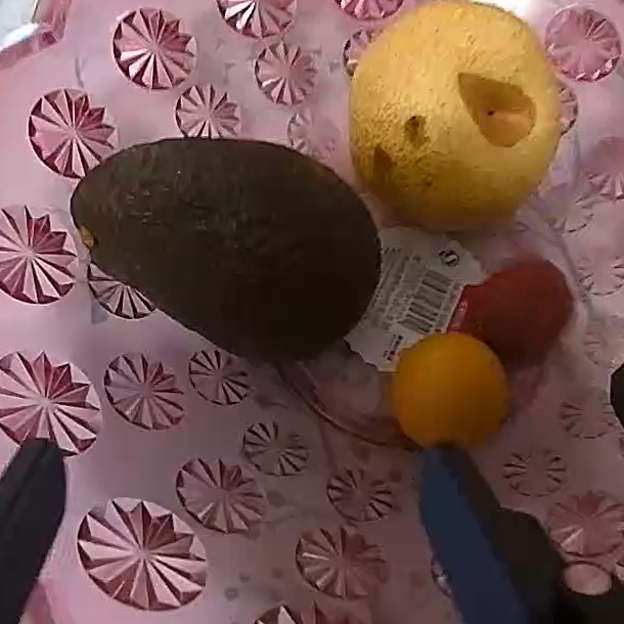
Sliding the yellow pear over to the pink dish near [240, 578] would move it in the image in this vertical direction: down.
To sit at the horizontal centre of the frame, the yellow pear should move left.
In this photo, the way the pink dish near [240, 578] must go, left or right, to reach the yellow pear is right.
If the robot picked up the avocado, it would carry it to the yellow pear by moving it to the right in the frame.
